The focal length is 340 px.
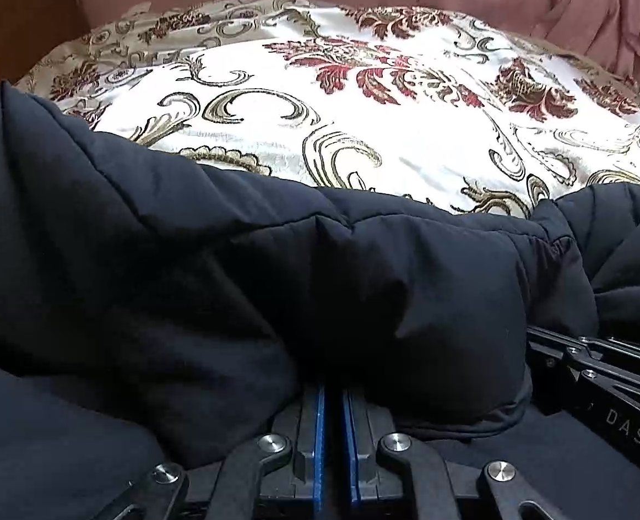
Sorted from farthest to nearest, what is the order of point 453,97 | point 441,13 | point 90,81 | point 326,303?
point 90,81 → point 441,13 → point 453,97 → point 326,303

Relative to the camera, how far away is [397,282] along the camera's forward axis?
0.090m

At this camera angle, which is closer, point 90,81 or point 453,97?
point 453,97

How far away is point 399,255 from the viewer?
0.093 m

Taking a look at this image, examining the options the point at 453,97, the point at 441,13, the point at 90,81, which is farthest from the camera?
the point at 90,81

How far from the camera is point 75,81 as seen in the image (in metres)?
0.546

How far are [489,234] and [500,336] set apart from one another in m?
0.040

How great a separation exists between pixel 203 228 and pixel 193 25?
675mm

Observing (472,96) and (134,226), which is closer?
(134,226)

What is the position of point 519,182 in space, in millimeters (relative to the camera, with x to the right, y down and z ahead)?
(143, -59, 211)

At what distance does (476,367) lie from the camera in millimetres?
93

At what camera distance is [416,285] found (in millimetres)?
93

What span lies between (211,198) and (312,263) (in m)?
0.031

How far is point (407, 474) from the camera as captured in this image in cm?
6.0

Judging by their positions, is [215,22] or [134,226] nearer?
[134,226]

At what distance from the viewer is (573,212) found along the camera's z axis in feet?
0.584

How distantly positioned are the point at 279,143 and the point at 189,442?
0.144 m

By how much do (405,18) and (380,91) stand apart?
409mm

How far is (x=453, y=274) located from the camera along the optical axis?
0.318 ft

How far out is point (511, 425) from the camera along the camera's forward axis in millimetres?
95

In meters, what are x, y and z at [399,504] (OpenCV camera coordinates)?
(0.017, 0.051, 0.056)

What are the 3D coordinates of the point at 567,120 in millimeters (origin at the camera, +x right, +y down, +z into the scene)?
(284, -170, 294)

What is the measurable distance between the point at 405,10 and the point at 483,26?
14.0cm
